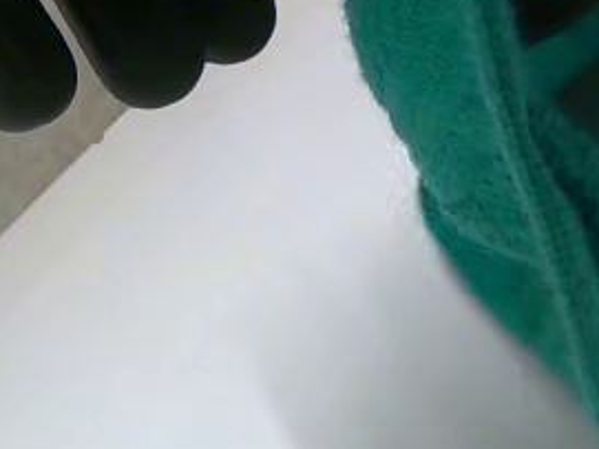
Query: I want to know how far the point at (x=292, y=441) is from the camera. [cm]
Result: 30.6 cm
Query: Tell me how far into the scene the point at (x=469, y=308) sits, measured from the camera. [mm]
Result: 289 mm
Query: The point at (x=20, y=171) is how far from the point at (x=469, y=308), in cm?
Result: 51.4 cm
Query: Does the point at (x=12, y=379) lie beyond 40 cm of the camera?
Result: yes
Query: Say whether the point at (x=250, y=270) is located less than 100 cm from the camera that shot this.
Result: yes
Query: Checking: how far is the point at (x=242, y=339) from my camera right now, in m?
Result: 0.367 m
